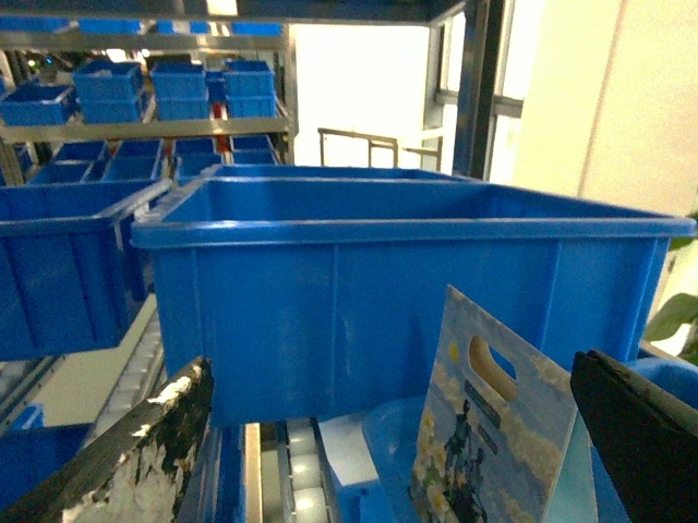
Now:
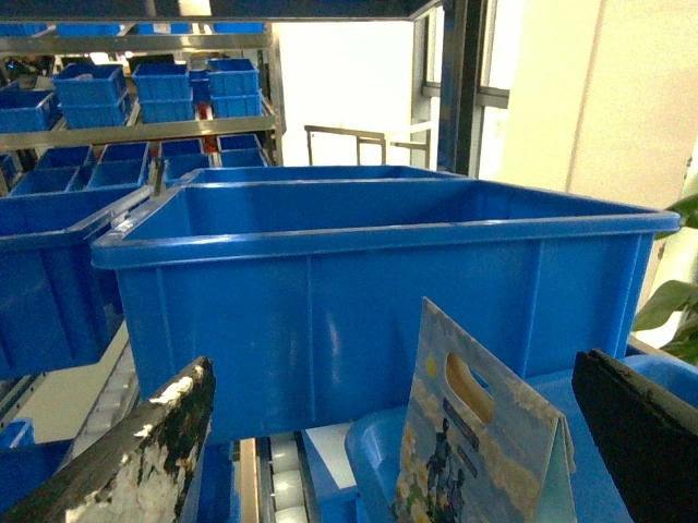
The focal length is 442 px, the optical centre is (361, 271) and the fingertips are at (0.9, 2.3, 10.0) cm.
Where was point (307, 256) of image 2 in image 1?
[333, 245]
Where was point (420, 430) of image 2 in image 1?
[439, 414]
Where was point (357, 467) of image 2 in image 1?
[374, 452]
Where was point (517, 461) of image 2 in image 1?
[540, 434]
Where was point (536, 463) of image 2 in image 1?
[559, 434]
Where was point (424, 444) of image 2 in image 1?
[443, 426]
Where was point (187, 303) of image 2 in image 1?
[218, 285]
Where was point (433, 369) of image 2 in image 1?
[455, 353]
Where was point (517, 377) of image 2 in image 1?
[542, 354]
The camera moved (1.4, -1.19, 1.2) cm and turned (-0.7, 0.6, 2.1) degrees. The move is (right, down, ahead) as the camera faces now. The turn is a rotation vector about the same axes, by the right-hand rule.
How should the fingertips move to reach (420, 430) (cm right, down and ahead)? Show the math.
In image 1: (439, 414)
Lens distortion: small
With the camera's turn undone = (439, 414) rotated by (0.7, -0.6, -2.1) degrees = (439, 405)
Disparity in y = 405 - 430 = -25 px
Pixels from centre = 405 - 271 = 134 px
Depth = (focal length × move down - pixels from centre × move ahead) / disparity = (442 × (-1.19) - 134 × 1.2) / (-25) = (-525.98 - 160.8) / (-25) = -686.78 / (-25) = 27.5 cm
Right of the camera = (x - centre x) × depth / focal length = (420 - 361) × 27.5 / 442 = 3.7 cm
Down from the camera = (y - centre y) × depth / focal length = (430 - 271) × 27.5 / 442 = 9.9 cm
From the fingertips = (right, down, depth) - fingertips = (3.7, 9.9, 27.5) - (0.9, 2.3, 10.0) = (2.8, 7.6, 17.5) cm
If I closed now, would that point be between the fingertips? no
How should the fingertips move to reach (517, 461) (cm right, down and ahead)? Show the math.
In image 1: (540, 434)
Lens distortion: small
With the camera's turn undone = (540, 434) rotated by (0.7, -0.6, -2.1) degrees = (540, 421)
Disparity in y = 421 - 461 = -40 px
Pixels from centre = 421 - 271 = 150 px
Depth = (focal length × move down - pixels from centre × move ahead) / disparity = (442 × (-1.19) - 150 × 1.2) / (-40) = (-525.98 - 180) / (-40) = -705.98 / (-40) = 17.6 cm
Right of the camera = (x - centre x) × depth / focal length = (517 - 361) × 17.6 / 442 = 6.2 cm
Down from the camera = (y - centre y) × depth / focal length = (461 - 271) × 17.6 / 442 = 7.6 cm
From the fingertips = (right, down, depth) - fingertips = (6.2, 7.6, 17.6) - (0.9, 2.3, 10.0) = (5.3, 5.3, 7.6) cm
If I closed now, would that point be between the fingertips? no
